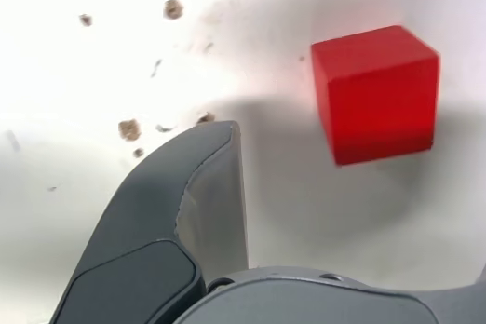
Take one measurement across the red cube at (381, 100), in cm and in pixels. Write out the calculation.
Actual size ≈ 5.3 cm
Endpoints: (369, 32), (392, 156)
Size in the image = √((392 − 369)² + (156 − 32)²) = 126 px
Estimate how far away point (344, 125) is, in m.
0.140
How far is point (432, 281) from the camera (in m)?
0.251
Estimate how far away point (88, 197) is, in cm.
21.2
